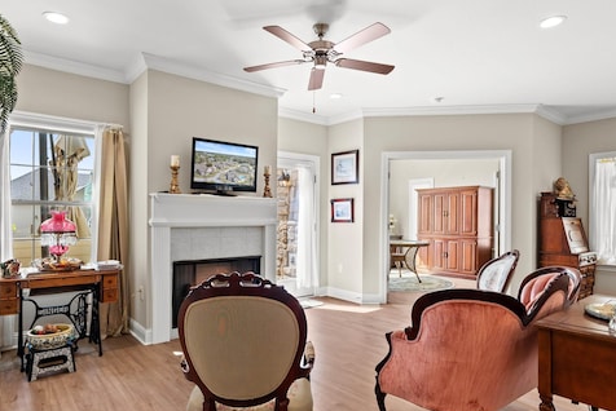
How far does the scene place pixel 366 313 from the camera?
537 cm

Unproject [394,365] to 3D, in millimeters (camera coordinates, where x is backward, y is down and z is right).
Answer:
(-2263, 903, 482)

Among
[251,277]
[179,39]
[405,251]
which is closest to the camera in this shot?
[251,277]

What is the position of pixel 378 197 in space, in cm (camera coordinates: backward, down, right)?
(-594, -11, 102)

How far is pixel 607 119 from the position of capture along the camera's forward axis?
244 inches

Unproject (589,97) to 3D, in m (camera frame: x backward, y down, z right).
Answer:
(-5.53, -1.40, 3.67)

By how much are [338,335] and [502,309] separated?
269cm

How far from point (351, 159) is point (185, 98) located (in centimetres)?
272

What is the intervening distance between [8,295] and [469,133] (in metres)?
5.71

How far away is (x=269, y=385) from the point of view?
1616 mm

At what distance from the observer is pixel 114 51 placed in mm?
3839

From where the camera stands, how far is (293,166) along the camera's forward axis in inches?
249

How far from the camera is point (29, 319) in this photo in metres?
3.78

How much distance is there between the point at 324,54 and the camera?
336 cm

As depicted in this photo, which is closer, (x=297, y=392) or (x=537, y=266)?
(x=297, y=392)

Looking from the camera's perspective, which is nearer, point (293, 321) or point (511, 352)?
point (293, 321)

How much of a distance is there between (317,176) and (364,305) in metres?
2.12

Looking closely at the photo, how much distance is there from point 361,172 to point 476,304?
4159mm

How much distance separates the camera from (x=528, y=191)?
574 cm

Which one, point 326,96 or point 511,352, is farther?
point 326,96

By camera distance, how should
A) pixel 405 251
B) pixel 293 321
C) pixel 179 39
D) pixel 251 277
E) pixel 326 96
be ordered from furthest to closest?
pixel 405 251
pixel 326 96
pixel 179 39
pixel 251 277
pixel 293 321

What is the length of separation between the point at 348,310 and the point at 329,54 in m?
3.41

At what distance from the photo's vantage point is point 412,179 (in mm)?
10155
